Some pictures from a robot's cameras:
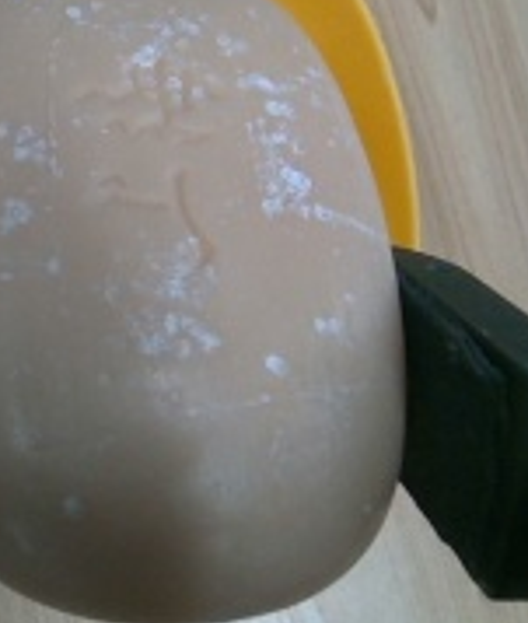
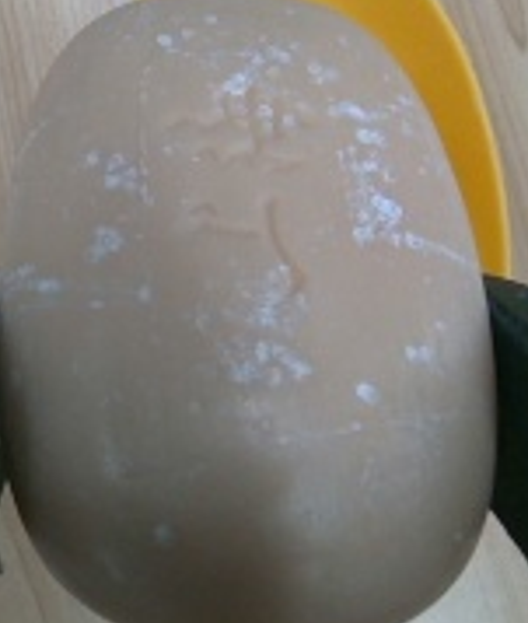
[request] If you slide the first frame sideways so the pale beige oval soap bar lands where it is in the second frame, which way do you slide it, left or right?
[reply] right
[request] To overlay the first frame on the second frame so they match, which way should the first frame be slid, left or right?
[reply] right
